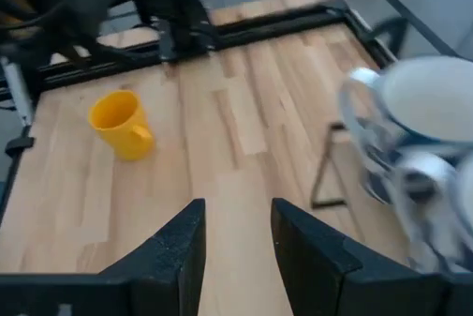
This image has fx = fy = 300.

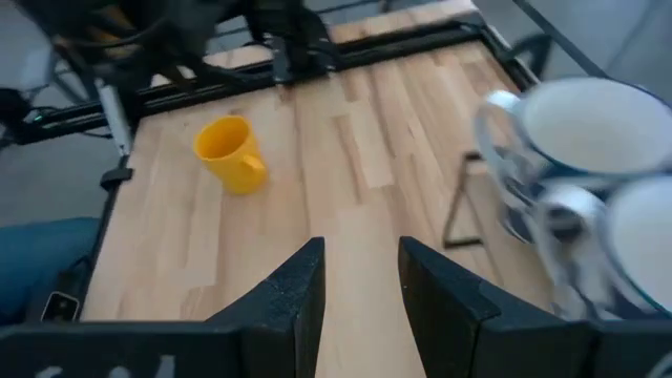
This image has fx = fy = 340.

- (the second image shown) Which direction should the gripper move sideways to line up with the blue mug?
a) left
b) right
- b
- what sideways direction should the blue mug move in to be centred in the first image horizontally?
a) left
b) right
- a
